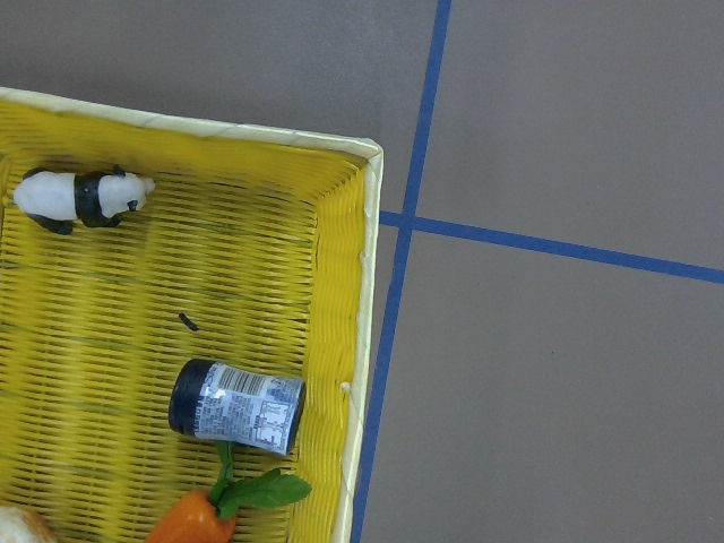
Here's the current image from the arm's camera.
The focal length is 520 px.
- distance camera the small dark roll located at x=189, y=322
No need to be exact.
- Approximately 0.36 meters.
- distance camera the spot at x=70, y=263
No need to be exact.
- Approximately 0.36 meters.
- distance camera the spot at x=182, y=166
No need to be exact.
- Approximately 0.35 meters.
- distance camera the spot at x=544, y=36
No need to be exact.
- Approximately 0.39 meters.
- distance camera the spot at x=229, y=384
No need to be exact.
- Approximately 0.33 meters.
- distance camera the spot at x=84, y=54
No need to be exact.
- Approximately 0.37 meters.
